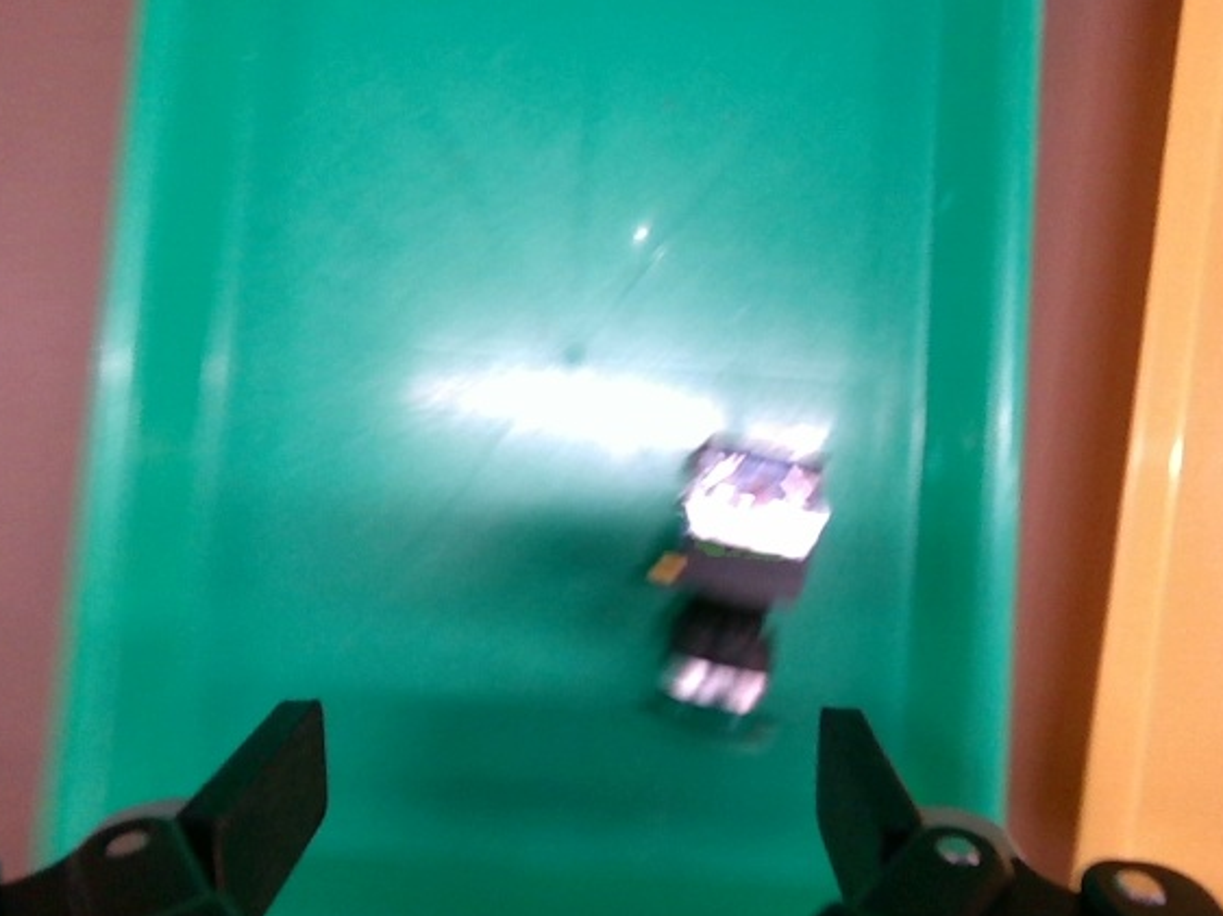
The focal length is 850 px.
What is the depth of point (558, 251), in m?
0.253
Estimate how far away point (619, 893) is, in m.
0.235
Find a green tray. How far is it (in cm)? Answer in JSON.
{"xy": [521, 194], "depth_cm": 25.3}
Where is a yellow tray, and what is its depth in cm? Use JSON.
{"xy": [1206, 760], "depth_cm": 24.7}
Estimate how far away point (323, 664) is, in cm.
24.3
